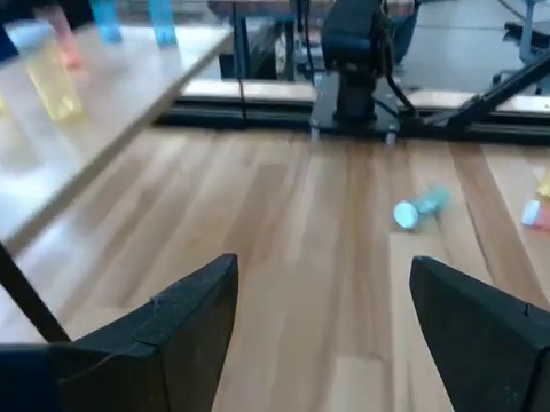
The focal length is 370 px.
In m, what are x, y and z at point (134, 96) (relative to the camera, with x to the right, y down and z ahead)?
(-0.113, -0.089, 0.308)

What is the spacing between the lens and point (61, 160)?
0.234 m

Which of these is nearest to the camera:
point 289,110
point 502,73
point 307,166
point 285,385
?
point 285,385

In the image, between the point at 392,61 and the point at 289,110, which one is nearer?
the point at 392,61

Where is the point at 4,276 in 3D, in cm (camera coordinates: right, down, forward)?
(-12.3, 3.2, 17.6)

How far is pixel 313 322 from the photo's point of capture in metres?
0.296

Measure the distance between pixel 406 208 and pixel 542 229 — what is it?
0.465ft

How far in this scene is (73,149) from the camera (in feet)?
0.805

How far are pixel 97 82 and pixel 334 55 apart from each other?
279 mm

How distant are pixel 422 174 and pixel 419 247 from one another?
0.129 metres

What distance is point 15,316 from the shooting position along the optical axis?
1.052 ft

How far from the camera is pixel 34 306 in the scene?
7.59 inches

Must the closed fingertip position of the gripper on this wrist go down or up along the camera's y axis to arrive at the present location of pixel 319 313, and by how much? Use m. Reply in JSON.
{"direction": "down", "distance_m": 0.068}

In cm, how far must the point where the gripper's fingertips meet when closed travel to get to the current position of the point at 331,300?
21.4

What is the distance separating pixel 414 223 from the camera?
366mm

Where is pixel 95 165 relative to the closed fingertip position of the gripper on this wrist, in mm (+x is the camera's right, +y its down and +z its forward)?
(-127, -45, 126)

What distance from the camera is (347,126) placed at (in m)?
0.506

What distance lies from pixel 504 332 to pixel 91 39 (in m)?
0.507

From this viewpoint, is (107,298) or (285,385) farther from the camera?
(107,298)

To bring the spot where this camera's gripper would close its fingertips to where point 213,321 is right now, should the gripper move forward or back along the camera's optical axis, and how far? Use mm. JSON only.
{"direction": "back", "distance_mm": 26}

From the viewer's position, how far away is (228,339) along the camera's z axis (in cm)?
9.7

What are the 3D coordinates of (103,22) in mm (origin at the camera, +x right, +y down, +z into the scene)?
(-191, -206, 427)

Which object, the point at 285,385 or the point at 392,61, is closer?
the point at 285,385

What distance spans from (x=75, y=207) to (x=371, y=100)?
394 millimetres

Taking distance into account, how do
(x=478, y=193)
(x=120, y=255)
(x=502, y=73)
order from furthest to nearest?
(x=502, y=73) → (x=478, y=193) → (x=120, y=255)

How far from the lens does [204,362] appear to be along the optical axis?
3.06 inches

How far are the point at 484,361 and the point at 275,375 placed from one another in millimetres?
217
